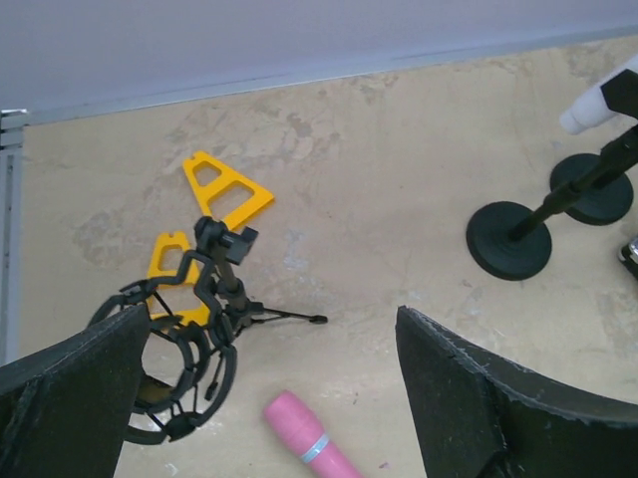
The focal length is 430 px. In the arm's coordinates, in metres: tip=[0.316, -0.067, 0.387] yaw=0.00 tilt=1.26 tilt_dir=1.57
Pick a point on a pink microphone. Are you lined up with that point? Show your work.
Pink microphone: at (295, 423)
Going straight down, the gripper lands at: (281, 393)
Gap right in the picture ≈ 0.015 m
Gap up in the picture ≈ -0.030 m
Picture right, in the arm's axes = (cos(yaw), sin(yaw)) = (cos(0.00), sin(0.00)) = (1.000, 0.000)
Picture up, in the arm's axes = (-sin(yaw), cos(yaw)) = (0.000, 1.000)
Move = gap right * picture right + gap up * picture up = 0.015 * (1.000, 0.000) + (-0.030) * (0.000, 1.000) = (0.015, -0.030) m
Target = tip + move = (0.316, -0.067) + (0.015, -0.030) = (0.331, -0.097) m
Length of the move = sqrt(0.015^2 + (-0.030)^2) = 0.034 m
Lined up (within 0.02 m)? 0.034 >= 0.02, so no
